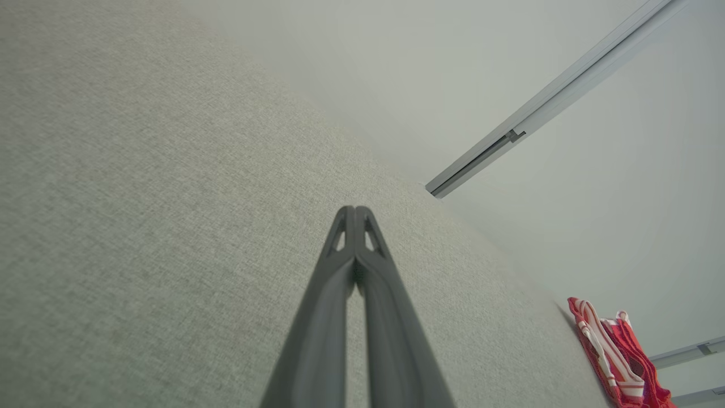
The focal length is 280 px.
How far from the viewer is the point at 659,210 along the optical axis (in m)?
0.677

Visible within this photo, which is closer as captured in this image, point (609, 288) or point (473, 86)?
point (473, 86)

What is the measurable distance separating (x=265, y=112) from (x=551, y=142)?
2.131 ft

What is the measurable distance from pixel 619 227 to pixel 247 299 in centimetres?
94.9

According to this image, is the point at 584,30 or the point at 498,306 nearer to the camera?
the point at 498,306

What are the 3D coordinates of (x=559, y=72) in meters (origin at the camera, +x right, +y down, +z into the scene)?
(0.409, -0.256, 0.560)

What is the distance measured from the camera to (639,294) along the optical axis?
2.749 ft

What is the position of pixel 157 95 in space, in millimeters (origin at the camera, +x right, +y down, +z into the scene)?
(-164, -81, 219)

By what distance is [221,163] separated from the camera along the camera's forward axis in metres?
0.214

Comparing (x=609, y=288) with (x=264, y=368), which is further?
(x=609, y=288)

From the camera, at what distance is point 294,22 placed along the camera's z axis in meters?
0.601

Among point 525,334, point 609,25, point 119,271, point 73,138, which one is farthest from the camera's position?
point 609,25

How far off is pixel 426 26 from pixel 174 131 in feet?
1.762

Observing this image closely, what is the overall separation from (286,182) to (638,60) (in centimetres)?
71.9

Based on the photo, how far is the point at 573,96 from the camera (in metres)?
0.579

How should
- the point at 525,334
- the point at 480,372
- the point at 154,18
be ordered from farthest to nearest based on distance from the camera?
the point at 525,334 > the point at 154,18 > the point at 480,372

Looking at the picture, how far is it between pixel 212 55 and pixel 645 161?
0.893 metres

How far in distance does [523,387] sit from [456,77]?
1.847ft

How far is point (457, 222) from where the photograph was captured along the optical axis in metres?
0.443

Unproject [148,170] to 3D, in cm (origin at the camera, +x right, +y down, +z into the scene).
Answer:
(-13.8, -1.6, 17.6)

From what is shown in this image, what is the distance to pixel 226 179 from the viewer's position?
0.682ft

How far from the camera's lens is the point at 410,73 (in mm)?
617

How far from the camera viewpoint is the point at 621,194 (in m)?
0.675
